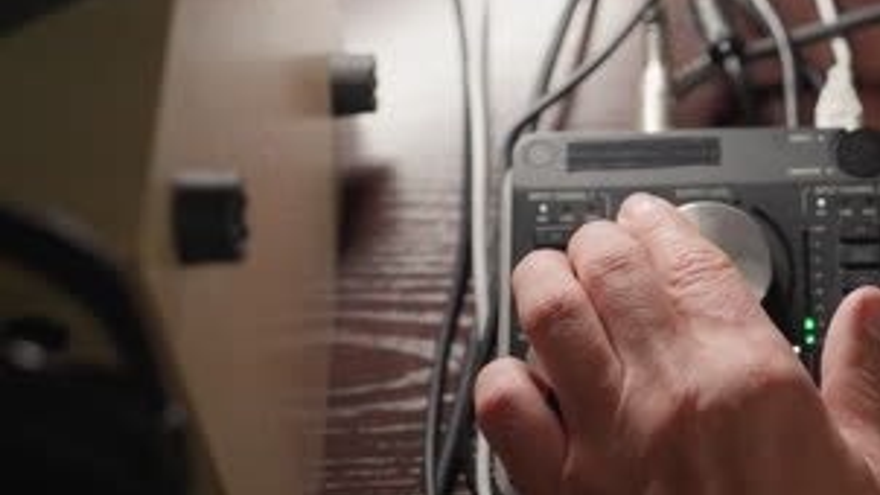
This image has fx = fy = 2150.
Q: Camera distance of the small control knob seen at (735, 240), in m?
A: 0.626 m
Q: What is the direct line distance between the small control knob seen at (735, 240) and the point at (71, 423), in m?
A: 0.235 m
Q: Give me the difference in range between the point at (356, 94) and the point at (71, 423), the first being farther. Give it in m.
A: 0.256 m
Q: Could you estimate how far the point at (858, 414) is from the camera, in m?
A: 0.599 m
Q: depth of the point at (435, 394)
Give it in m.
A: 0.668 m
